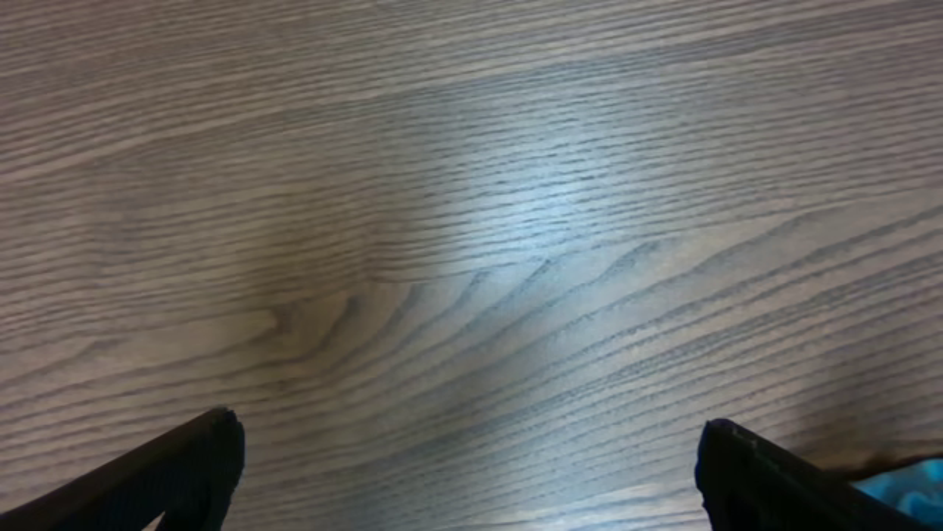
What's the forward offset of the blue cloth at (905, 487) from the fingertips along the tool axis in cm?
9.1cm
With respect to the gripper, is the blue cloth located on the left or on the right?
Right
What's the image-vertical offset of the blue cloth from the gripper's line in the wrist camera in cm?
Down 12.7cm
